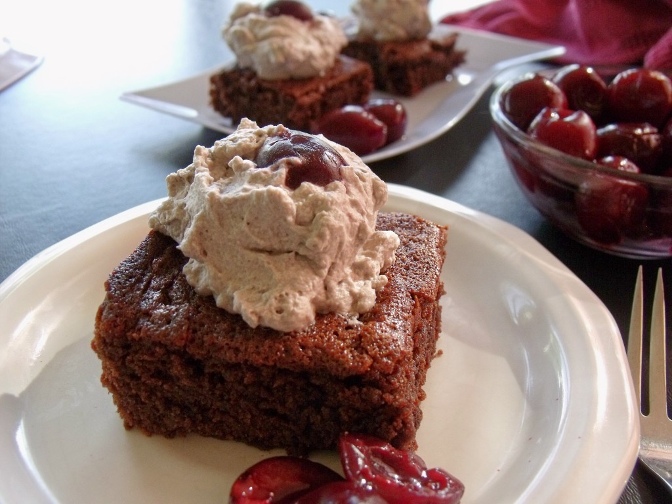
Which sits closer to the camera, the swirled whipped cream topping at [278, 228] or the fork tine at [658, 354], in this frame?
swirled whipped cream topping
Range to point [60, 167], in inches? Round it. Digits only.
13
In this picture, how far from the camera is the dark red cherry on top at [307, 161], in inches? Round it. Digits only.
8
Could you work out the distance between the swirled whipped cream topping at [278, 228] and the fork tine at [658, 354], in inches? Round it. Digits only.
4
